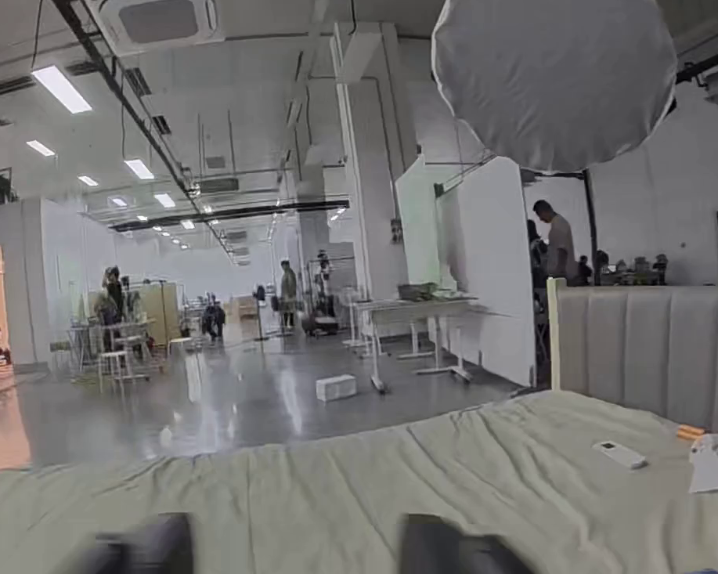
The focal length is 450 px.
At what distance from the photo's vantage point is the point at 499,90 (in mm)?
1430

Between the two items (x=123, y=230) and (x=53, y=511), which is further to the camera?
(x=123, y=230)

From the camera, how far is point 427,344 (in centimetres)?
559.3

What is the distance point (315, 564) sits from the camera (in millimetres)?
604

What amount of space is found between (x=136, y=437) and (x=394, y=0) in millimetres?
6685

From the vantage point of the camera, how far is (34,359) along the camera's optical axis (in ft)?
19.003

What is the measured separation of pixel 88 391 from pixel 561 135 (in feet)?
18.031

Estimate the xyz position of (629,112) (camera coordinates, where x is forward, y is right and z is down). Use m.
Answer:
(1.302, 0.938, -0.606)

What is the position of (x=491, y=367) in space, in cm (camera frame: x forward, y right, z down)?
(372.6, 115.4, 67.6)

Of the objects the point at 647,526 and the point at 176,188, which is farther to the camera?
the point at 176,188

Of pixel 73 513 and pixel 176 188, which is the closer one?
pixel 73 513

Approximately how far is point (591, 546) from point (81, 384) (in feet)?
20.278

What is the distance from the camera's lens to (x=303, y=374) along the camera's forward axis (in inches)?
191.38

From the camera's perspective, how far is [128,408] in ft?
12.732

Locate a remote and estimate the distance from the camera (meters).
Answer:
(618,455), 0.856 meters

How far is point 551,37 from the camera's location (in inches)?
48.50

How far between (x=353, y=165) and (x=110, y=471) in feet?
20.053

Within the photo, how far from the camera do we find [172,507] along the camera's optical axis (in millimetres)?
808
